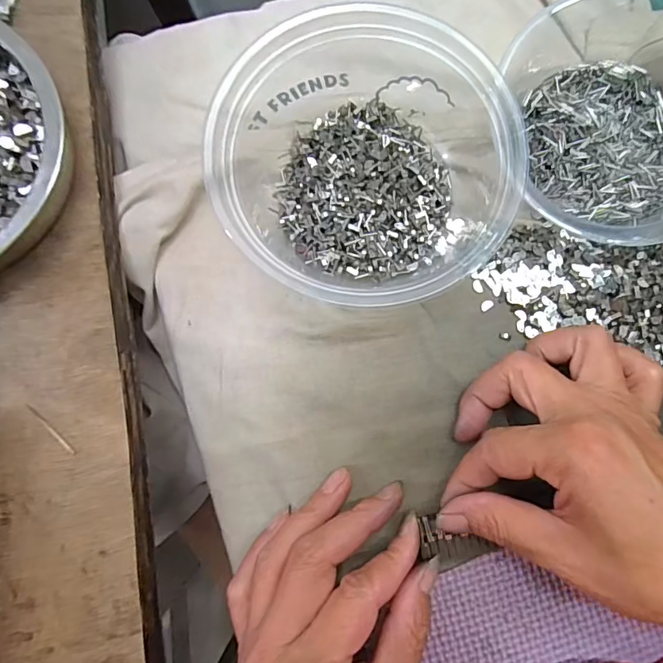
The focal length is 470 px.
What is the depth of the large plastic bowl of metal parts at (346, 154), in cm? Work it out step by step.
Endpoints: (202, 154), (528, 156)
Physical span ≈ 15.6 cm
Span in pixels = √((528 - 202)² + (156 - 154)²) = 326 px
Distance from the camera = focal length × physical span / span in pixels = 470 × 15.6 / 326 = 22.5 cm
